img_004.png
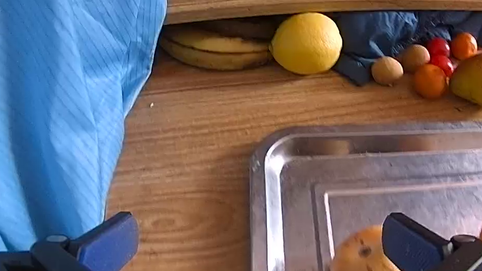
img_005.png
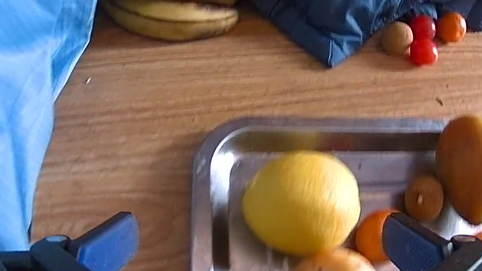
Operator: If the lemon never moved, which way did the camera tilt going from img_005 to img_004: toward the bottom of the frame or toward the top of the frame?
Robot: Toward the bottom of the frame
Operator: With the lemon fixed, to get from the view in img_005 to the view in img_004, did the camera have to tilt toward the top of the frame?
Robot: No
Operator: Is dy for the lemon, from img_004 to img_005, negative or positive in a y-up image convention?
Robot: Negative
